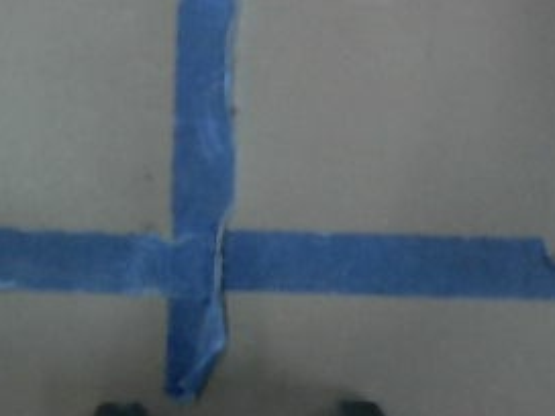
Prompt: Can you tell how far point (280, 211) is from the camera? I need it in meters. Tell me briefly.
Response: The distance between the lens and point (280, 211) is 0.153 meters.

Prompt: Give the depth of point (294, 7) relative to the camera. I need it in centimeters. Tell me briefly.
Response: From the lens, point (294, 7) is about 14.8 centimeters away.

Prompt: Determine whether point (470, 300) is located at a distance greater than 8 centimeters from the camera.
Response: yep

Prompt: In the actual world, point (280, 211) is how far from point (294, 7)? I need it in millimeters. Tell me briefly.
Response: Point (280, 211) and point (294, 7) sit about 33 millimeters from each other.

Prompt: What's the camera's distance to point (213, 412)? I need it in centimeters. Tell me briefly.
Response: The distance between the lens and point (213, 412) is 15.8 centimeters.

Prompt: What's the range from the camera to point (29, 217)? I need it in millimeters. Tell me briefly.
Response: Point (29, 217) lies at roughly 149 millimeters from the camera.

